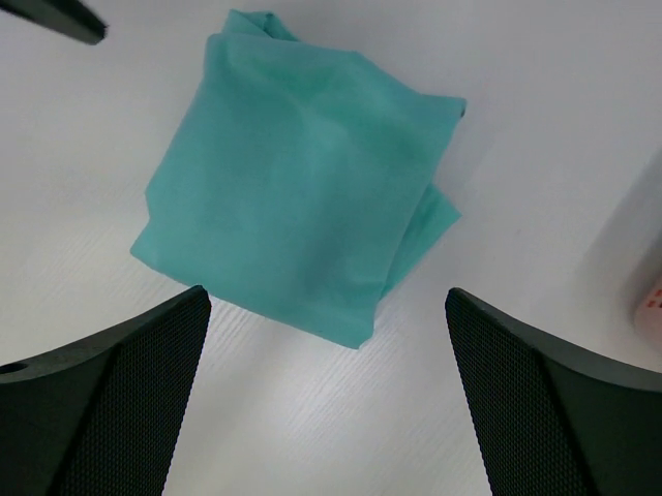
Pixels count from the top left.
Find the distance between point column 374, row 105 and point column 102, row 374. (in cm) 23.5 cm
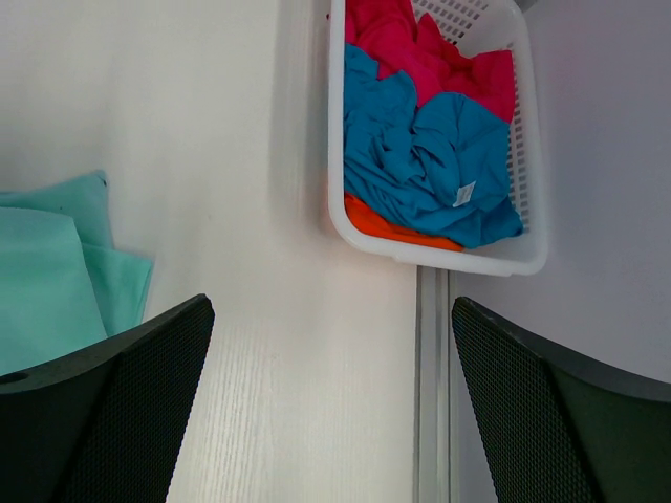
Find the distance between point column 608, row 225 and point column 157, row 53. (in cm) 46.9 cm
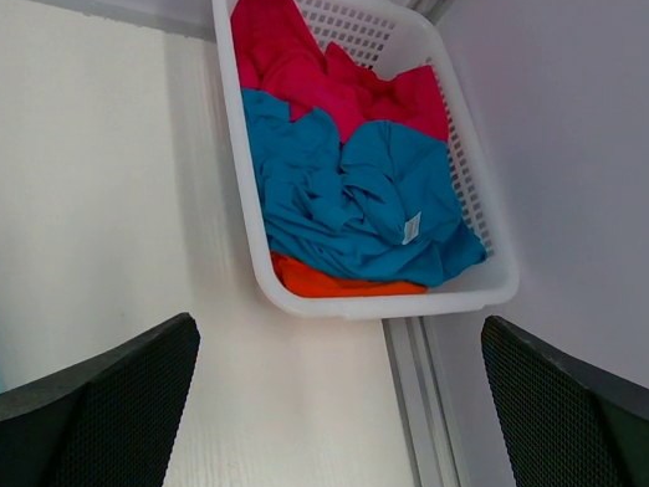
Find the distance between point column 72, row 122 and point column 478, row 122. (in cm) 39.6 cm
